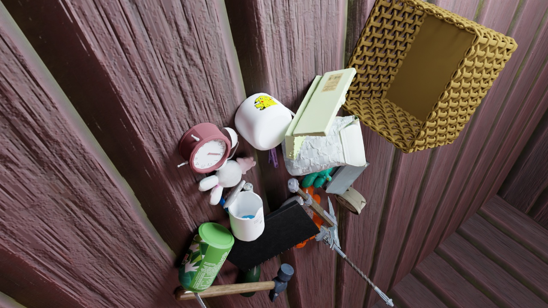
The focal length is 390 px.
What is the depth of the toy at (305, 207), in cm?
105.6
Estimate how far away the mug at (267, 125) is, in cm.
73.7
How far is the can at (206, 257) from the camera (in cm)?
87.2
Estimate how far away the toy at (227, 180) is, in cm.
78.6
